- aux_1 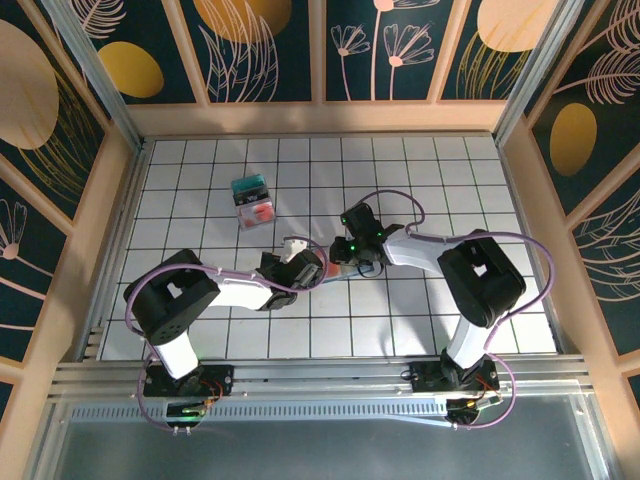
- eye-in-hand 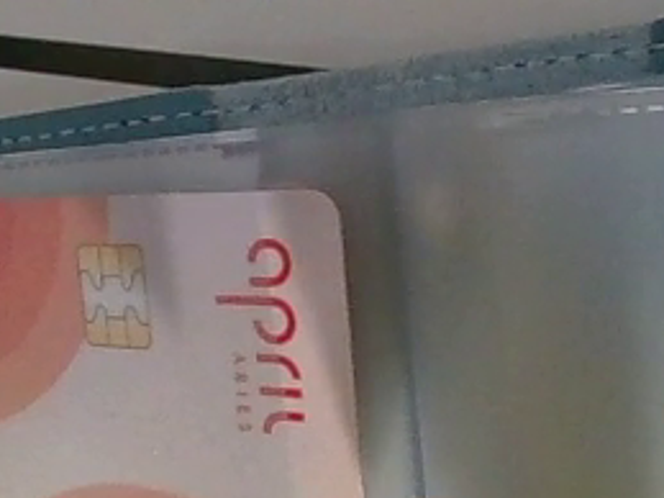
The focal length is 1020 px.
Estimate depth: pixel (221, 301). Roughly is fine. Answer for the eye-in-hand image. Around 11cm
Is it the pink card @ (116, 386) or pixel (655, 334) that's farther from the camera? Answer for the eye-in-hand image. The pink card @ (116, 386)
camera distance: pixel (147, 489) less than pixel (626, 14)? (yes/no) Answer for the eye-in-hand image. No
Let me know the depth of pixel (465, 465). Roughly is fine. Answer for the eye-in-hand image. Around 10cm
